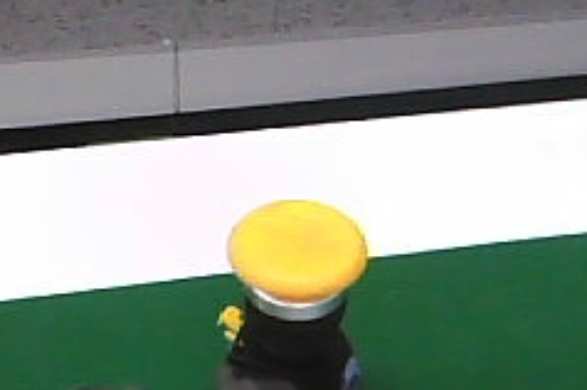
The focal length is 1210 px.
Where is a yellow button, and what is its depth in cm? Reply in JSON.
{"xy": [302, 253], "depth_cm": 33.6}
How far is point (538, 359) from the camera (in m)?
0.39
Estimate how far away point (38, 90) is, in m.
0.59
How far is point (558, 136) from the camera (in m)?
0.60
